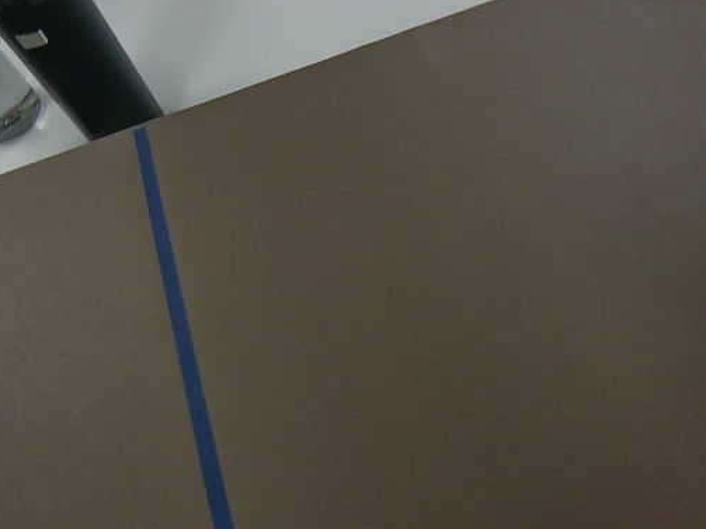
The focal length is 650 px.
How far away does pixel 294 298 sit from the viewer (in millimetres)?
383

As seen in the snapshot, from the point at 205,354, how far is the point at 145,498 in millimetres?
82

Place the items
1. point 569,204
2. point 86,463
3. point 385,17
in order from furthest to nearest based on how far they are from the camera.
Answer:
point 385,17 > point 569,204 > point 86,463

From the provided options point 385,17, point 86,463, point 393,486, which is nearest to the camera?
point 393,486

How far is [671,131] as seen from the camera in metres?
0.400

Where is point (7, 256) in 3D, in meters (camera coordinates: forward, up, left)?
(0.423, 0.005, 0.230)

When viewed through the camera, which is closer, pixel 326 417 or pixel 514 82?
pixel 326 417

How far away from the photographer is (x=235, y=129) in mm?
444

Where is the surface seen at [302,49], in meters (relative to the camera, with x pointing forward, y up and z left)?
(0.610, 0.203, 0.048)

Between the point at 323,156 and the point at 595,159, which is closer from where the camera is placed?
the point at 595,159

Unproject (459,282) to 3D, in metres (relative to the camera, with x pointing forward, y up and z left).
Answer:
(0.375, -0.010, -0.060)

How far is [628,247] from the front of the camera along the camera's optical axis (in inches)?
14.63

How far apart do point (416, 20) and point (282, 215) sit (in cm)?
29.7

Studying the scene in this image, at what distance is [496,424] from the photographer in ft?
1.110

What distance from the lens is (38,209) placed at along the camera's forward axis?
0.436 m

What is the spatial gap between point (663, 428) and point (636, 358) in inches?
1.42

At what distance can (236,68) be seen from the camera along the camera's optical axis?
2.002 feet

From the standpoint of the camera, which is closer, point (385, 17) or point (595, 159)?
point (595, 159)

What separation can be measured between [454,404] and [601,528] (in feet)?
0.283

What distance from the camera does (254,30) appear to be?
629 millimetres

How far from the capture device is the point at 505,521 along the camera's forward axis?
12.54 inches

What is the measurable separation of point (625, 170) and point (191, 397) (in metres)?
0.284

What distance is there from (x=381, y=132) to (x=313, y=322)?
0.137 meters
